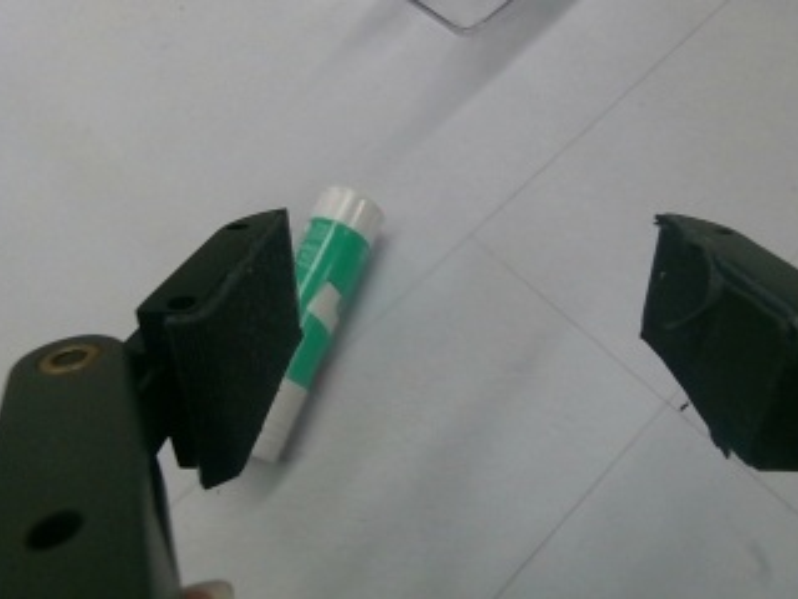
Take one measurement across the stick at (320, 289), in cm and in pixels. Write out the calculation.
Physical size ≈ 9.4 cm
Endpoints: (259, 458), (356, 193)
Apparent size = √((356 - 259)² + (458 - 193)²) = 282 px
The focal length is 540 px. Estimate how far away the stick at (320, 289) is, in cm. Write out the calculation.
Distance = focal length · physical size / apparent size = 540 · 9.4 / 282 = 18.0 cm
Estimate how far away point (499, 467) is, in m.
0.17
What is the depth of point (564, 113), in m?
0.23
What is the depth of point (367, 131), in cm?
23.2
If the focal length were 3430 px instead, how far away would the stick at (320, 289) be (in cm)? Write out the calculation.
Distance = focal length · physical size / apparent size = 3430 · 9.4 / 282 = 114.3 cm
